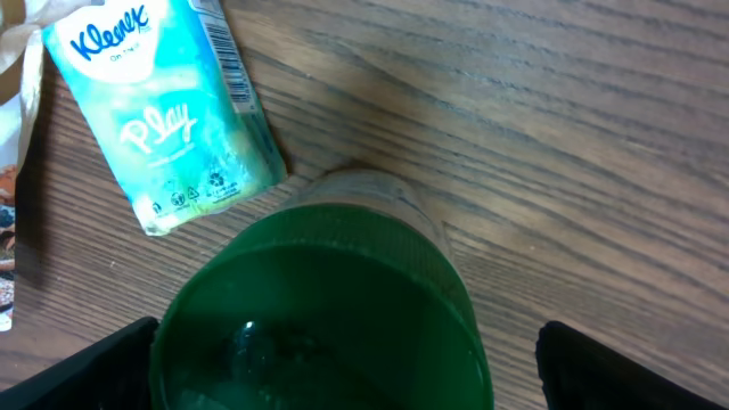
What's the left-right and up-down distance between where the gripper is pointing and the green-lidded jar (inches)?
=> Left by 0.3 inches, up by 1.0 inches.
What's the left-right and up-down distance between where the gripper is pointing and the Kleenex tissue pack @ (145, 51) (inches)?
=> Left by 2.6 inches, up by 2.6 inches.
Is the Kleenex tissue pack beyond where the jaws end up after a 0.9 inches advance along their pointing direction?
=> Yes.
